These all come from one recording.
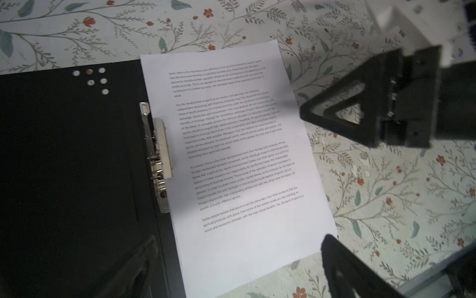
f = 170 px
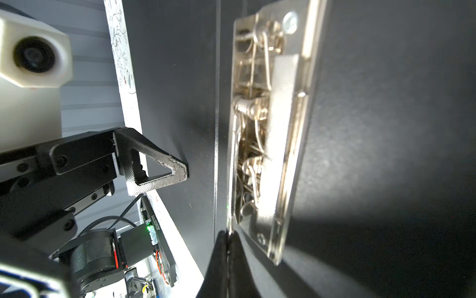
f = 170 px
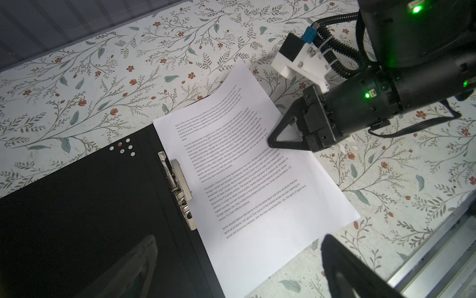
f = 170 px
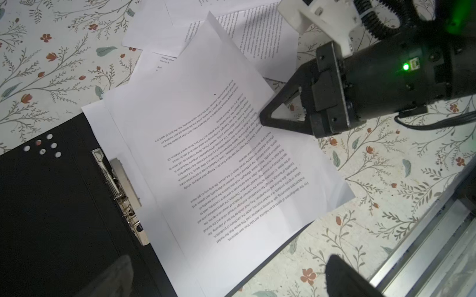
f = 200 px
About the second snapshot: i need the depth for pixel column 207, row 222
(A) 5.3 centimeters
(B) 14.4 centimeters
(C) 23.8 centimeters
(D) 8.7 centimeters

B

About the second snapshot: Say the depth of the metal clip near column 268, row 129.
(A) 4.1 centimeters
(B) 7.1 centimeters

B

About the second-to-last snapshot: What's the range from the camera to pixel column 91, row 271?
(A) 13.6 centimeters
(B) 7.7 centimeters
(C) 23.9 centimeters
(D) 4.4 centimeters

C

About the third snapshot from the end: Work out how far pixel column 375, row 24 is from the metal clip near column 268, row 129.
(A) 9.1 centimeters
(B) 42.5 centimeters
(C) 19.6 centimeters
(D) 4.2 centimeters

D

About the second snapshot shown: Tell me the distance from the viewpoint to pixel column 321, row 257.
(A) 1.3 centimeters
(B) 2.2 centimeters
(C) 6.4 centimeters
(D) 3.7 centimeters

C

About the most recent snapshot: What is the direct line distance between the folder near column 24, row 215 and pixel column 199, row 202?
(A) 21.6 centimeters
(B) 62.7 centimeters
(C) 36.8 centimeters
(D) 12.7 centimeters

A

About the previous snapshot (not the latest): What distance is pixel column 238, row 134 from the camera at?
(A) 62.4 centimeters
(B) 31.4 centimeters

B

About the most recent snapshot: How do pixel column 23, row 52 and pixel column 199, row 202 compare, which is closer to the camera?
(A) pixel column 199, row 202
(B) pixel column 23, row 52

A

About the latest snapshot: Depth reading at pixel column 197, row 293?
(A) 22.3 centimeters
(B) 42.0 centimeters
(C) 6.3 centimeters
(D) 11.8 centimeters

A

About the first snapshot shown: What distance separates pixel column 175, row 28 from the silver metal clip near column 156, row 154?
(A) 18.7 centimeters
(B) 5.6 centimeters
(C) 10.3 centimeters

A

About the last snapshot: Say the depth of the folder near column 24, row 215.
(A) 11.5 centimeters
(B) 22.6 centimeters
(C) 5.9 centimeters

B

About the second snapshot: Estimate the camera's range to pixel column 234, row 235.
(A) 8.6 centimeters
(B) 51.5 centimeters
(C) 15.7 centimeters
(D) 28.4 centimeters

A

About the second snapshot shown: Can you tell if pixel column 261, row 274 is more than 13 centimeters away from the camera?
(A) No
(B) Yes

A

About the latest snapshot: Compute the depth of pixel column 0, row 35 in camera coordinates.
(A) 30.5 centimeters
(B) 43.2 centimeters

A

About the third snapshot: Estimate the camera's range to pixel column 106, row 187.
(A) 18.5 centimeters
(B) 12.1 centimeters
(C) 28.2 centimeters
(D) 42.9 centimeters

C

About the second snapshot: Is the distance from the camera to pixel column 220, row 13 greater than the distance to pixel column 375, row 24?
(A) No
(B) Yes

B

